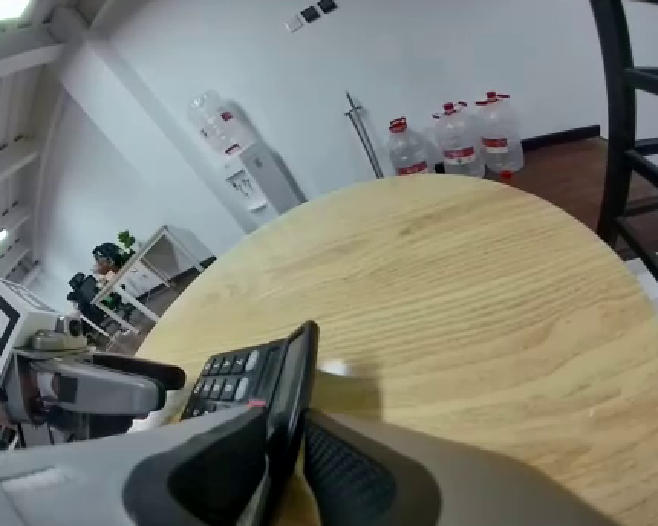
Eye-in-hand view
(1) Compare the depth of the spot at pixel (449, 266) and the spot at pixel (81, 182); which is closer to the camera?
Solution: the spot at pixel (449, 266)
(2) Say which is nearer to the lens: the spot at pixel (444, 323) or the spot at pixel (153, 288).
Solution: the spot at pixel (444, 323)
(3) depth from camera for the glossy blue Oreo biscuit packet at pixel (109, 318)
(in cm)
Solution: No glossy blue Oreo biscuit packet in view, so I can't say.
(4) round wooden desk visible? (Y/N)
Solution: Y
